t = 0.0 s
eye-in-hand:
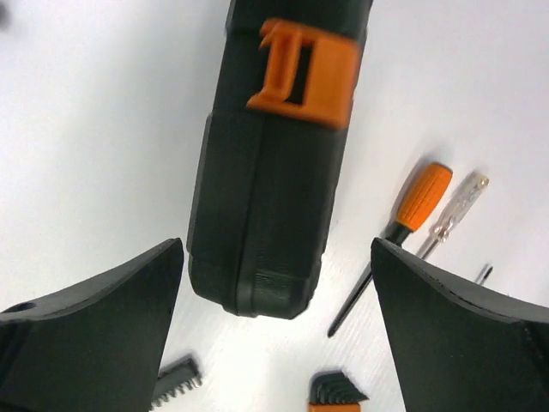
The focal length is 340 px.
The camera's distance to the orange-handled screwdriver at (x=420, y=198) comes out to 30.2 centimetres.
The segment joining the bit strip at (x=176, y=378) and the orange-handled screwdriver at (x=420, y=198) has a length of 26.5 centimetres.
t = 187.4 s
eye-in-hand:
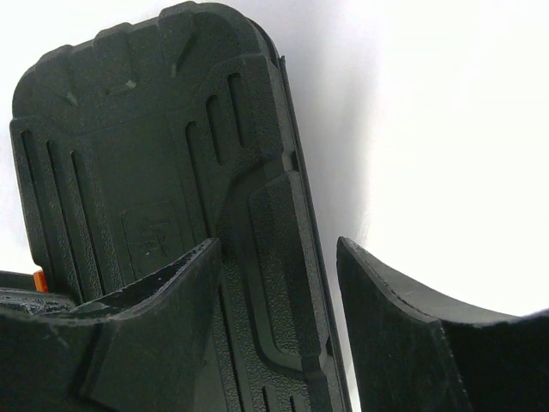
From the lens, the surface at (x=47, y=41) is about 22.3 centimetres away.
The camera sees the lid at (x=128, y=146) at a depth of 15.7 centimetres.
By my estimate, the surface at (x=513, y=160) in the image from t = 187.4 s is 17.5 centimetres from the camera.
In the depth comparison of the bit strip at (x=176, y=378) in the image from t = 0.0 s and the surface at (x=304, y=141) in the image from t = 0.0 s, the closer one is the surface at (x=304, y=141) in the image from t = 0.0 s.
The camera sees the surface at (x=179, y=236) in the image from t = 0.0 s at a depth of 29.8 centimetres.
